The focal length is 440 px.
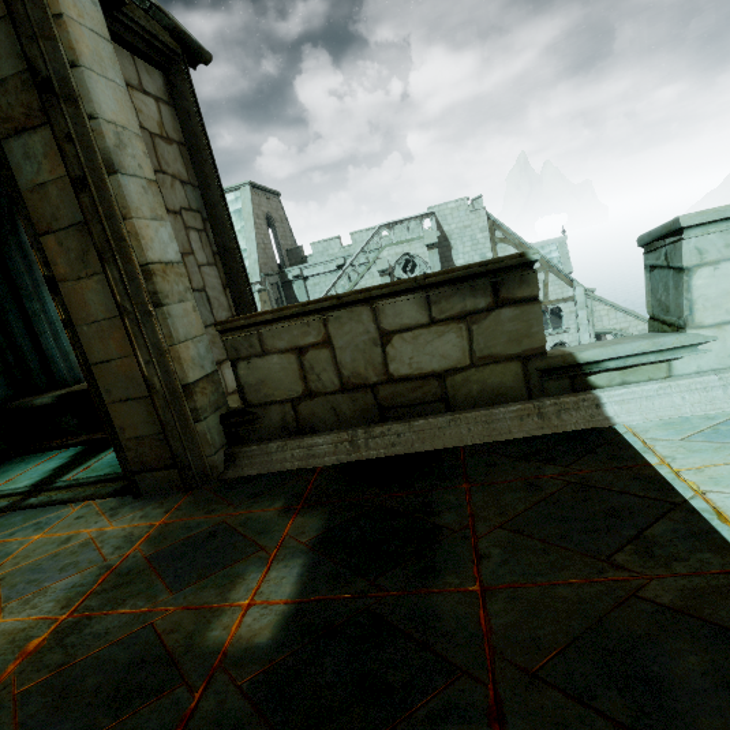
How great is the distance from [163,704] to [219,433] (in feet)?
7.67

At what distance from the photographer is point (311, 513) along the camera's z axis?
2778 mm

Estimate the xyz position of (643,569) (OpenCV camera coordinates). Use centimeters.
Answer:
(114, 84, 177)

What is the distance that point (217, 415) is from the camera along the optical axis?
12.5 feet

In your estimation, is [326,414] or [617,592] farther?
[326,414]

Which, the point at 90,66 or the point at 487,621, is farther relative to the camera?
the point at 90,66

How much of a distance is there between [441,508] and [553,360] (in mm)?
1507

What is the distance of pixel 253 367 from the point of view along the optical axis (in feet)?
12.0

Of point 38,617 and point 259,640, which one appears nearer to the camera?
point 259,640

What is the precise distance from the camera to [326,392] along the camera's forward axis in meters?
3.63

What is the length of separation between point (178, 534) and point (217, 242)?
154 inches

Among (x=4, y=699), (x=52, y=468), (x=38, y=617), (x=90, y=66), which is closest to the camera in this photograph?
(x=4, y=699)

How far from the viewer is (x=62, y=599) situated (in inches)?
96.5

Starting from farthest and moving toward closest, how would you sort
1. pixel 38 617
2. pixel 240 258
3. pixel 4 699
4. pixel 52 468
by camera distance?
pixel 240 258 → pixel 52 468 → pixel 38 617 → pixel 4 699

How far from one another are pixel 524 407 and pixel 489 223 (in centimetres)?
2890

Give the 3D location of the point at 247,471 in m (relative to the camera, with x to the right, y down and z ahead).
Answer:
(-1.00, 0.91, 3.65)

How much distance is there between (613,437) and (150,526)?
3293mm

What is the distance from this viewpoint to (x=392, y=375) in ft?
11.5

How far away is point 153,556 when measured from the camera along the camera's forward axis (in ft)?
8.85

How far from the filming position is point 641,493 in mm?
2256

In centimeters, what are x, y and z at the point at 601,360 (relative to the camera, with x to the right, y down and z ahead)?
(173, -2, 324)

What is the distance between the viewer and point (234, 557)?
2.49 m

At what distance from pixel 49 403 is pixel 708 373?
7098mm
